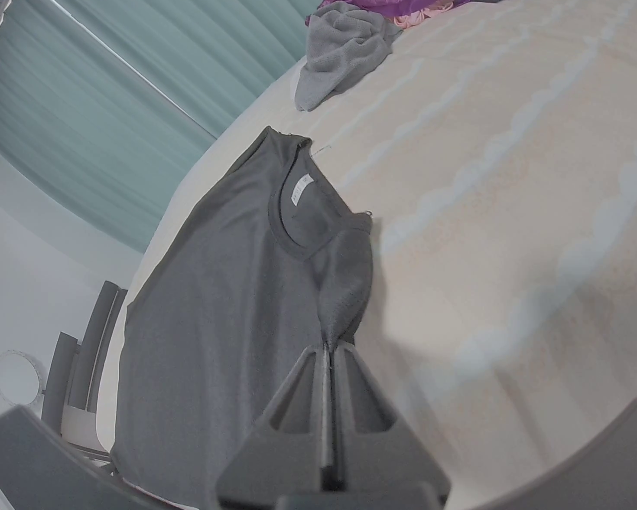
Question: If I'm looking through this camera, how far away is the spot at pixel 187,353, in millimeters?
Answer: It's about 208 mm away.

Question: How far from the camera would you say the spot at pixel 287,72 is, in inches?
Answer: 36 in.

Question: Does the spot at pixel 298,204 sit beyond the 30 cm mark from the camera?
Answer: No.

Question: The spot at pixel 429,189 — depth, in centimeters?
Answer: Estimated at 13 cm.

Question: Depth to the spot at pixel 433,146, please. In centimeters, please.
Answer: Maybe 14 cm.

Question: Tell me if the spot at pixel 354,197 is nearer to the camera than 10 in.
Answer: Yes.

